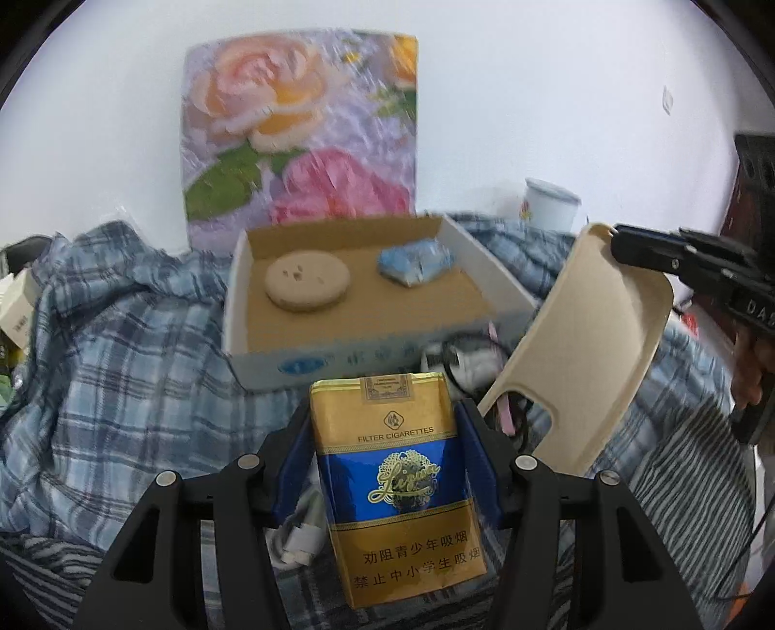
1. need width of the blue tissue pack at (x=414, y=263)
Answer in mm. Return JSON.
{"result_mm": 46}
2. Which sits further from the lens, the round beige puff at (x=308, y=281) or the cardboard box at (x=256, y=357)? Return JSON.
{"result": "round beige puff"}
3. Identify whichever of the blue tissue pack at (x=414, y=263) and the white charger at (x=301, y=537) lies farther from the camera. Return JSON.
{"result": "blue tissue pack"}
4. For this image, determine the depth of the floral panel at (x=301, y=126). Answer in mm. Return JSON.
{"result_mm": 282}
